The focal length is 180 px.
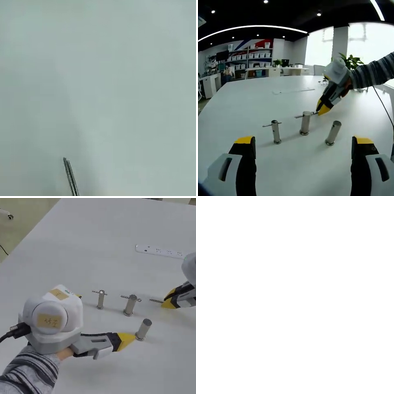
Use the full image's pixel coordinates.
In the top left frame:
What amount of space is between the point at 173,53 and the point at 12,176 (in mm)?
255

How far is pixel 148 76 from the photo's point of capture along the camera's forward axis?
21.0cm

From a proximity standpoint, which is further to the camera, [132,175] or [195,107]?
[195,107]

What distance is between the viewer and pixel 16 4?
29.0cm

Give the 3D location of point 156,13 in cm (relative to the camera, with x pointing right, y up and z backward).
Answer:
(12.3, 17.4, -33.7)

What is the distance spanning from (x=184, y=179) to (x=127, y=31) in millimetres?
211

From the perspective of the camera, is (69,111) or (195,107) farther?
(195,107)

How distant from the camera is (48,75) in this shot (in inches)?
7.36

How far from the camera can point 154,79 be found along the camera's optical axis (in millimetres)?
209

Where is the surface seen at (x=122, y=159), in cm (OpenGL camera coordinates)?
(2.1, -4.9, -14.4)

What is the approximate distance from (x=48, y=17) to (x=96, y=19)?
0.242 feet

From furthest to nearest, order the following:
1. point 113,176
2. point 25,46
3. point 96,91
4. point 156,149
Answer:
point 25,46 → point 96,91 → point 156,149 → point 113,176

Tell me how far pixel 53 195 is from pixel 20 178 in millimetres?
29

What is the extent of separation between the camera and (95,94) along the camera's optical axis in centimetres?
18.0

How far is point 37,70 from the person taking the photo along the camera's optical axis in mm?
188

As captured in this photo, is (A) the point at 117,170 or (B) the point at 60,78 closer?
(A) the point at 117,170

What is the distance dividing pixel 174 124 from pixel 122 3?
27.2 centimetres

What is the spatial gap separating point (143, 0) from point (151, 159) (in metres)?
0.363

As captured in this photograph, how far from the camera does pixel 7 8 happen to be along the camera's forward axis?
0.279 m

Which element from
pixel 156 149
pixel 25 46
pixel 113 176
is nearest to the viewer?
pixel 113 176

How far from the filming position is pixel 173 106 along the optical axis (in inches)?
7.44

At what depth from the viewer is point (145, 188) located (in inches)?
5.18

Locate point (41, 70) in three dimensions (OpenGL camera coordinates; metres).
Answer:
(-0.059, 0.031, -0.190)
